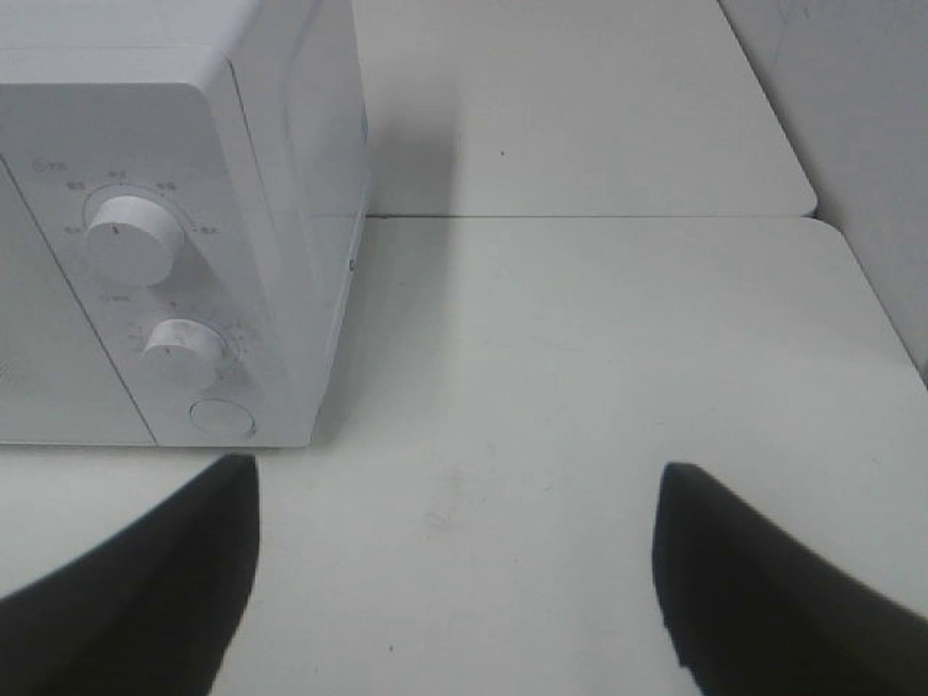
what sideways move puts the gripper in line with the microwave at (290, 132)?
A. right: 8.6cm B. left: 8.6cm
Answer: B. left: 8.6cm
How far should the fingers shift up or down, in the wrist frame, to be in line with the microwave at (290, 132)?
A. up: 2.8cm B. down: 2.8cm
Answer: A. up: 2.8cm
